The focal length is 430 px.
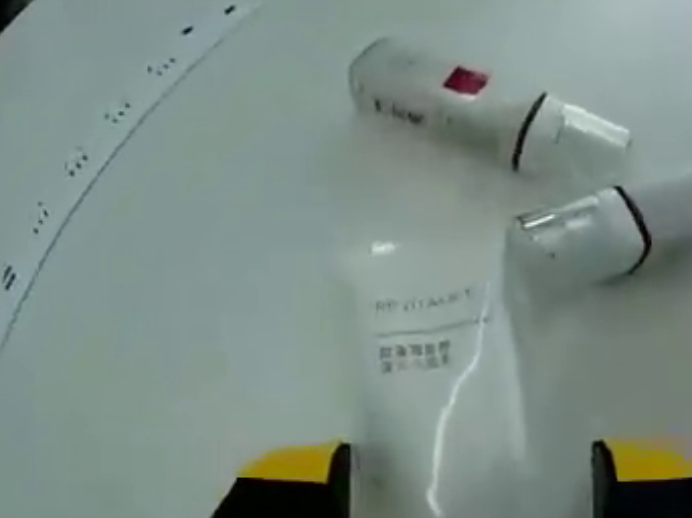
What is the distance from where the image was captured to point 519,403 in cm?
13.3

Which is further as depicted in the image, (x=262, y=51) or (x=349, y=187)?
(x=262, y=51)

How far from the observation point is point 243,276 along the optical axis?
17.6 centimetres

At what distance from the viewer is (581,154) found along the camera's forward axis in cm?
14.5

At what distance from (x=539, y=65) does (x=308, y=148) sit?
127 mm

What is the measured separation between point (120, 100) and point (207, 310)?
0.180 m

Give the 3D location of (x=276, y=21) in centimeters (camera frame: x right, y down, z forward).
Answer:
(-5.5, -15.2, 24.9)

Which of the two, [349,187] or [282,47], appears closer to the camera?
[349,187]

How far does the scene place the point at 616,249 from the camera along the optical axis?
124 millimetres

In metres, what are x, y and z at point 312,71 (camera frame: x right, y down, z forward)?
(-0.023, -0.100, 0.219)

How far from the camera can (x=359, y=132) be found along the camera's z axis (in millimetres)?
194

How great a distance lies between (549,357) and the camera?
0.137 meters

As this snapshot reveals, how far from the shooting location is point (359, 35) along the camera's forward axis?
0.738 ft

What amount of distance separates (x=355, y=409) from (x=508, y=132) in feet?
0.384

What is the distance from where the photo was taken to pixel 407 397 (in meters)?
0.143

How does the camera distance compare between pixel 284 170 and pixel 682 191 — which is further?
pixel 284 170

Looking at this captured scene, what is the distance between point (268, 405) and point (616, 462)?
11.8cm

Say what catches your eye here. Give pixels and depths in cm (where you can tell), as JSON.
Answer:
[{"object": "round white table", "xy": [215, 353], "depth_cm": 16.6}, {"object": "white power strip", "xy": [114, 120], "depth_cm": 24.4}, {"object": "red label", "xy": [466, 79], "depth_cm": 15.7}, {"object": "black ring", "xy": [640, 221]}]
